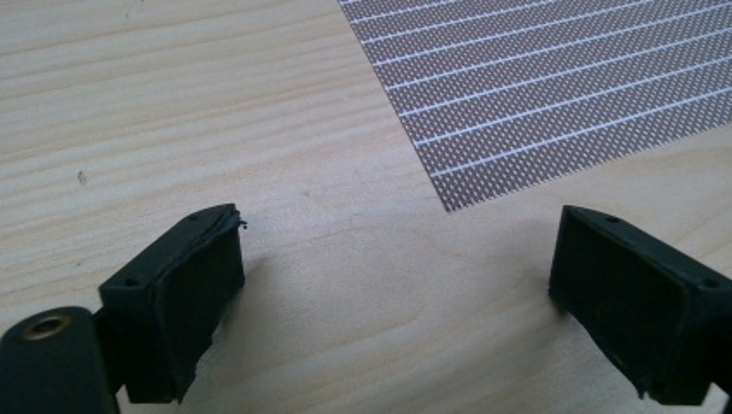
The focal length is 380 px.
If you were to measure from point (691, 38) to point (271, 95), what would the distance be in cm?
16.1

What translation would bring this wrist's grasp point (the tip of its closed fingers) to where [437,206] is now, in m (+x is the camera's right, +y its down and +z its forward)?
(0.011, -0.008, -0.004)

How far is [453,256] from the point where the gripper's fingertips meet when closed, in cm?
1.9

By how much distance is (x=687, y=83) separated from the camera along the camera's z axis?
0.133 m

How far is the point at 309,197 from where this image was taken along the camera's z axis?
11.1 cm

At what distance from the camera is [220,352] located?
9.1cm

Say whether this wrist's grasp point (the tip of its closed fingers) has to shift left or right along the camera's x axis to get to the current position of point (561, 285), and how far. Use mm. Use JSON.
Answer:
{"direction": "right", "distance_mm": 38}

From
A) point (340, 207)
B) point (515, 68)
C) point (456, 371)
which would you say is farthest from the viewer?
point (515, 68)

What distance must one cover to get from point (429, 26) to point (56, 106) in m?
0.137

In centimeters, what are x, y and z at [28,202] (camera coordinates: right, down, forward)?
(-10.0, -0.1, 11.0)

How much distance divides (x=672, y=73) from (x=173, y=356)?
0.177 metres

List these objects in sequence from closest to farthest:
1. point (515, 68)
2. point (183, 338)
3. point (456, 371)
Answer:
point (183, 338), point (456, 371), point (515, 68)

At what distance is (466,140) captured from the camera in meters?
0.120

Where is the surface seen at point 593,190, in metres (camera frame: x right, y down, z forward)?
(0.068, -0.005, 0.112)

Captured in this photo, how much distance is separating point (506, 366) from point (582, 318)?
0.022 metres

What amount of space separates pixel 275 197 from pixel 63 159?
0.070 m

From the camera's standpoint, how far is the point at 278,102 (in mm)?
128

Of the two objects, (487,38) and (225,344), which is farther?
(487,38)

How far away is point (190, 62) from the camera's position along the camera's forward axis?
0.450ft

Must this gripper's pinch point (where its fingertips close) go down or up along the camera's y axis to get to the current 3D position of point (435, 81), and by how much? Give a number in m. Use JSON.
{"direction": "up", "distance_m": 0.052}

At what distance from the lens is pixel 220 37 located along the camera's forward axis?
0.144 metres

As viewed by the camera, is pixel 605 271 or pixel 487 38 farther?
pixel 487 38

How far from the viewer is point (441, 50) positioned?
0.460ft

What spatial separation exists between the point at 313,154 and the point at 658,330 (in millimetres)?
94

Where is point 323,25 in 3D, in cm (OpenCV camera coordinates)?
(-1.7, -7.2, 14.7)

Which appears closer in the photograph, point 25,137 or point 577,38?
point 25,137

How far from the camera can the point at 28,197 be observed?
4.36 inches
